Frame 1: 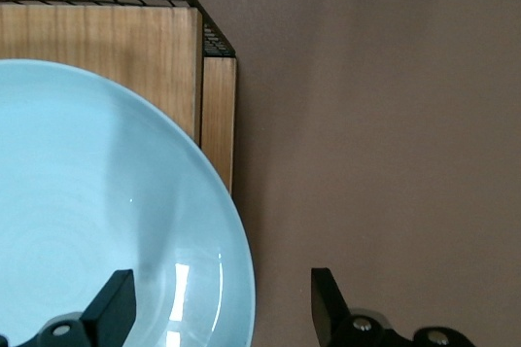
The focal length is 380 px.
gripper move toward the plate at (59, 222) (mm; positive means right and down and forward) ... -70, -26, 1
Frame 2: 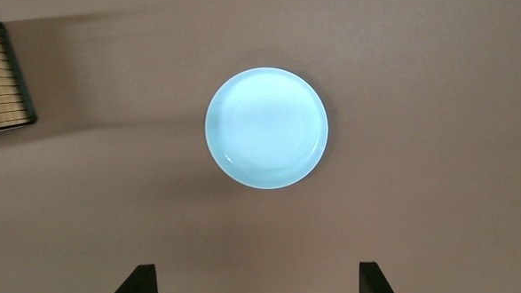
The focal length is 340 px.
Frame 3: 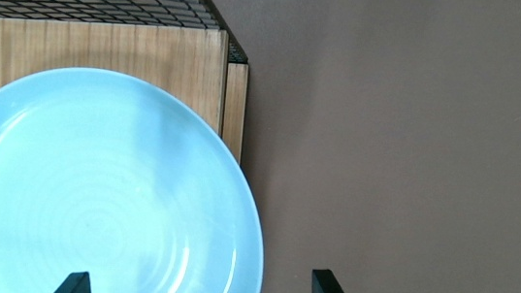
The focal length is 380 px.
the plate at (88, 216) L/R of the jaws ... left
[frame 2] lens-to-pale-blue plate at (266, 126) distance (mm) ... 524
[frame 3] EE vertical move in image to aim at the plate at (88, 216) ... up
